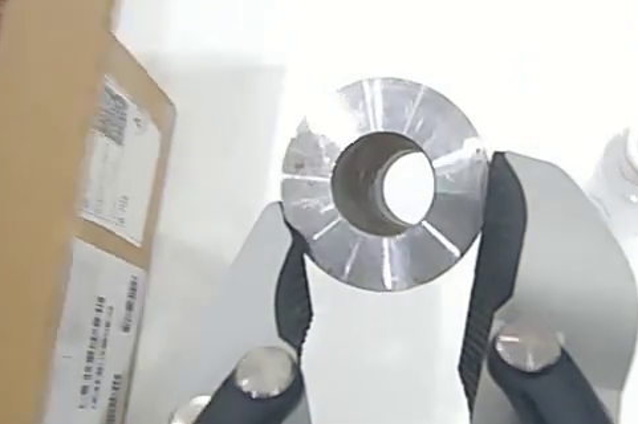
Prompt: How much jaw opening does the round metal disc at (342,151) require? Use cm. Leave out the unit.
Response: 3.6

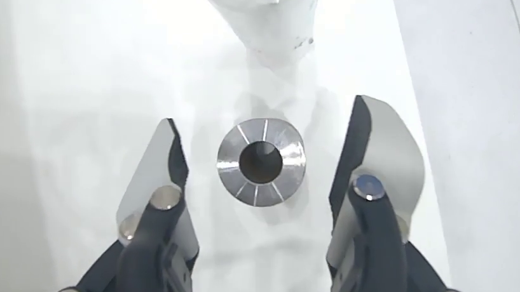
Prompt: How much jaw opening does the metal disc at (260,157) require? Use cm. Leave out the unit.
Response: 3.7

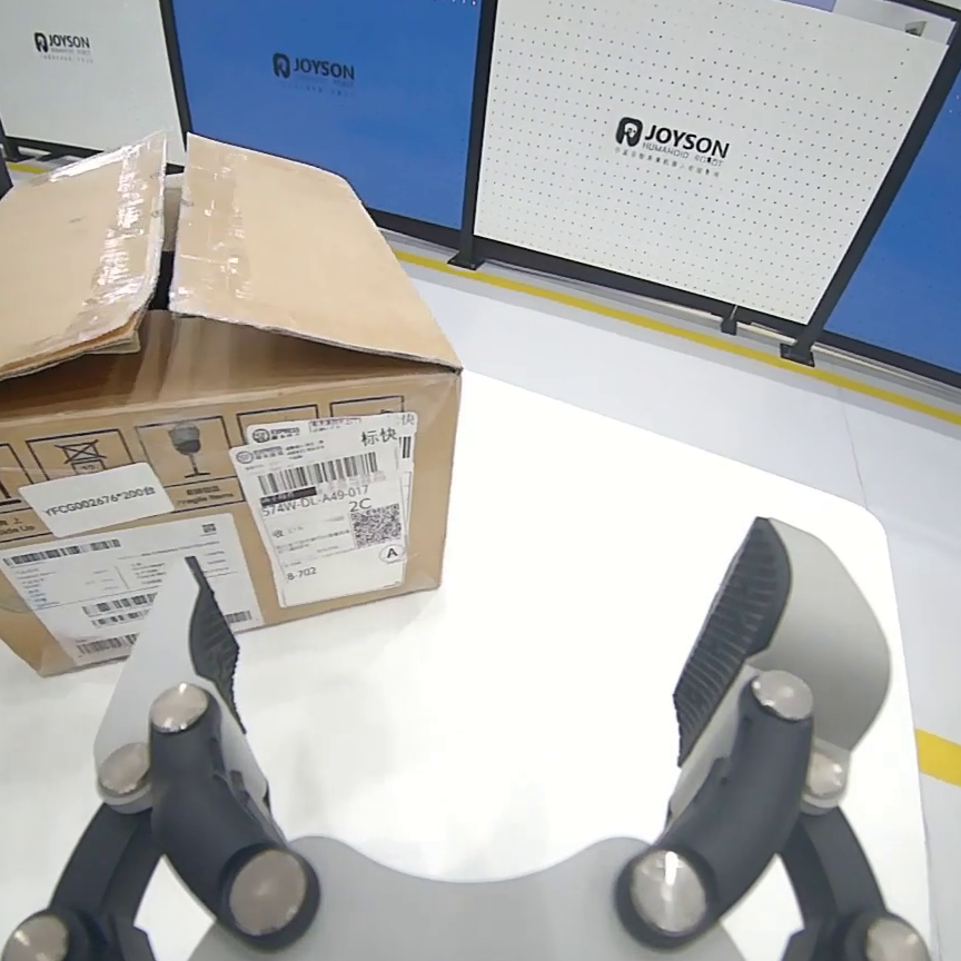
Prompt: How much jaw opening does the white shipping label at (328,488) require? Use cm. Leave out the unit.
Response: 7.7

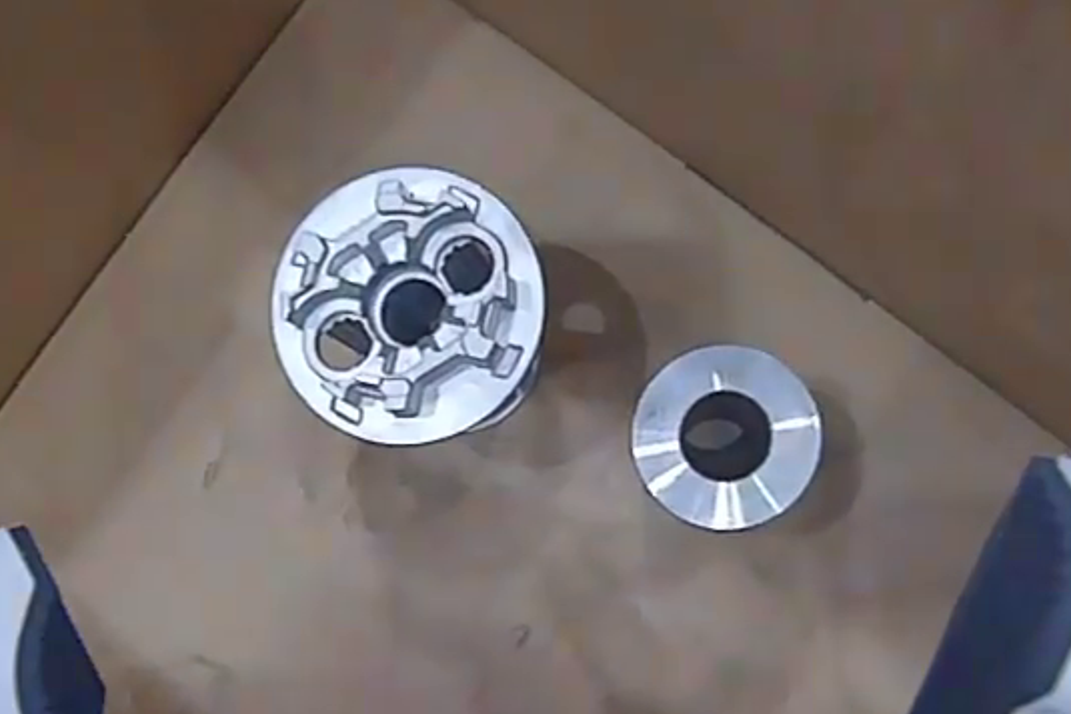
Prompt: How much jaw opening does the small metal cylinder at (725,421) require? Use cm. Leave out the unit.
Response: 3.9

